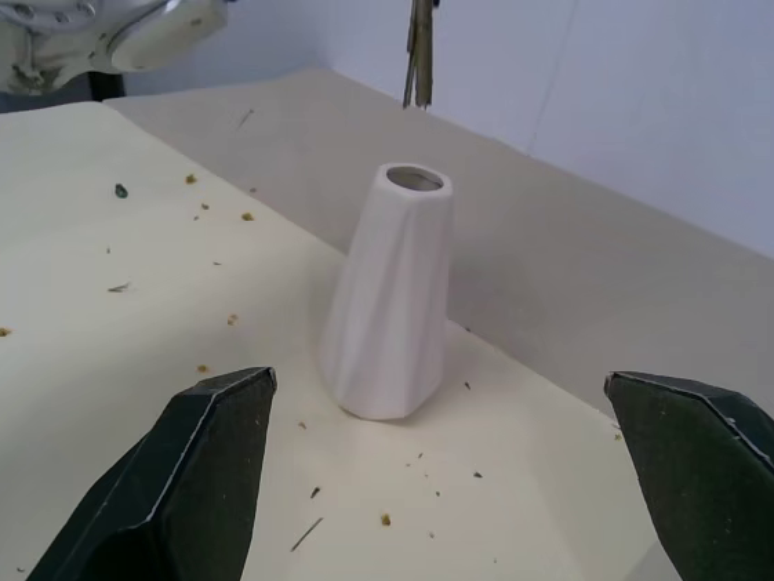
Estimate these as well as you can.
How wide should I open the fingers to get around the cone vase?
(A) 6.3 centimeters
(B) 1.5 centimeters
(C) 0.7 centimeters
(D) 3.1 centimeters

A

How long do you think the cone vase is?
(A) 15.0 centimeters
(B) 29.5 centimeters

A

